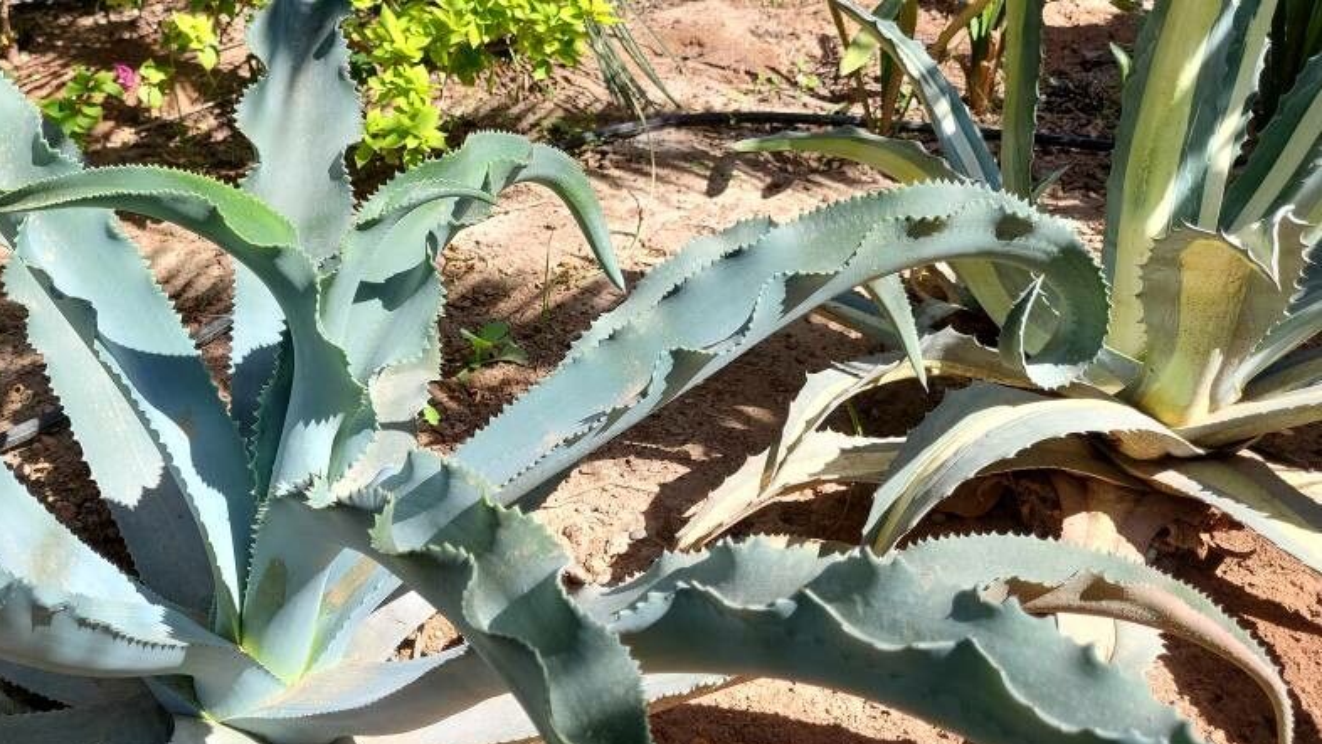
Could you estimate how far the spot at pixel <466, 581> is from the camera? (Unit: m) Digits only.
1.38
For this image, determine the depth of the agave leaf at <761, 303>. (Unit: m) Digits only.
1.65
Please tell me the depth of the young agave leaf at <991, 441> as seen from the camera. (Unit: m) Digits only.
2.09
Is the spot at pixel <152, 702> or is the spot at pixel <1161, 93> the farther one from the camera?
spot at pixel <1161, 93>
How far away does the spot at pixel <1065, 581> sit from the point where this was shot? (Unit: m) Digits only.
1.80
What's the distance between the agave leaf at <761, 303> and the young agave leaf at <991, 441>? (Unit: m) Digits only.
0.56
